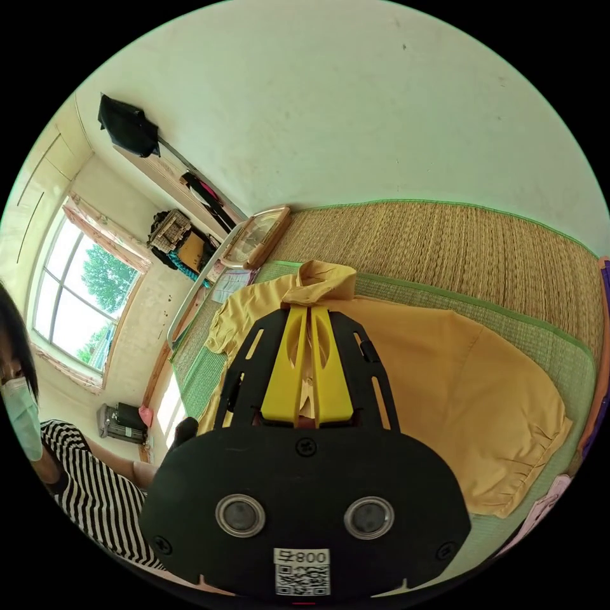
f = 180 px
Query: What distance is the point at (241, 160) from the camera at?
Result: 57.2 cm
Query: For the log: distance between the point at (255, 279) and the point at (219, 327)?
Result: 24.0 cm
Query: Tell me the distance from the viewpoint to the point at (219, 327).
Result: 66.1 cm
Query: distance camera the point at (415, 267)
Result: 33.4 cm
Query: Of the point at (166, 193) and the point at (392, 170), which has the smaller depth?
Result: the point at (392, 170)
